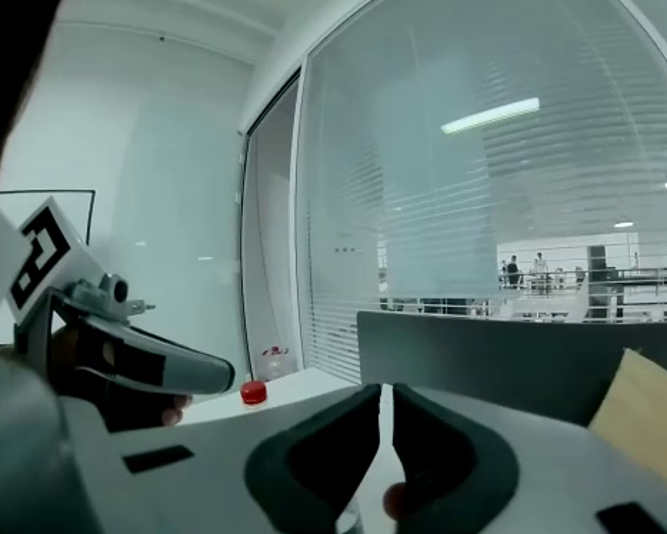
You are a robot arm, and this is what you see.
Question: Guess how far the spot at pixel (326, 193) is from the lens.
Answer: around 32.2 inches

Question: Guess how far the spot at pixel (232, 236) is from the lens.
Answer: around 65.3 inches

Question: Guess how far the spot at pixel (579, 319) is from the lens.
Answer: around 9.1 inches

Question: Guess how far the spot at pixel (450, 113) is from the lens.
Answer: around 17.2 inches

